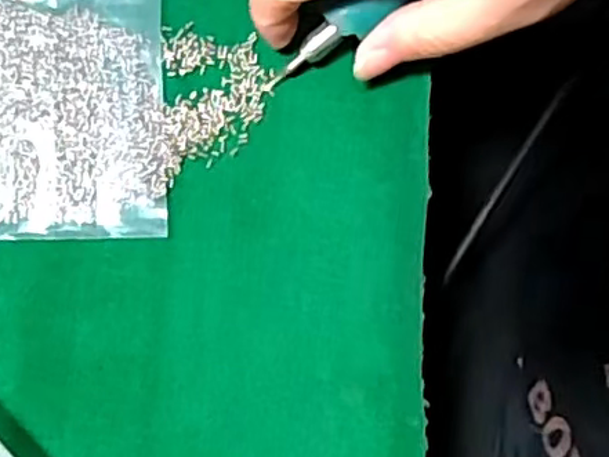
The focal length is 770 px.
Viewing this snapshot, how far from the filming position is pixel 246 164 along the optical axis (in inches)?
10.45

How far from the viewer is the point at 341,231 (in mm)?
266

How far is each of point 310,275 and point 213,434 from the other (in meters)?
0.061

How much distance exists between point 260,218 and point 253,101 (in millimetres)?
41

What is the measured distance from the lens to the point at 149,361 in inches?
9.76

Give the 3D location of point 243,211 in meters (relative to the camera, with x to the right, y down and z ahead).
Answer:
(-0.021, -0.006, 0.263)

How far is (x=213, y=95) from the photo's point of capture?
0.266 meters

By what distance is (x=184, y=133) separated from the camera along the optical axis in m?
0.262

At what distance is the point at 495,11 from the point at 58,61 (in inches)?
5.52

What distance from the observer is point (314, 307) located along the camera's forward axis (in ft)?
0.853

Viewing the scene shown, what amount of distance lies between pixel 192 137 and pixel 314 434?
0.349ft

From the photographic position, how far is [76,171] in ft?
0.821

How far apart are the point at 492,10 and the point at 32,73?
0.147 m

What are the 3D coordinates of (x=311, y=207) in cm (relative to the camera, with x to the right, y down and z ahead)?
(0.2, -0.7, 26.7)

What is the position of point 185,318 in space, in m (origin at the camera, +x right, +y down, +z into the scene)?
(-0.040, 0.030, 0.253)

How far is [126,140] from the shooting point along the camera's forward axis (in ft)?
0.840

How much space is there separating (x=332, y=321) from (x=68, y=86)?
0.392 ft

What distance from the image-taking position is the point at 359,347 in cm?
25.8
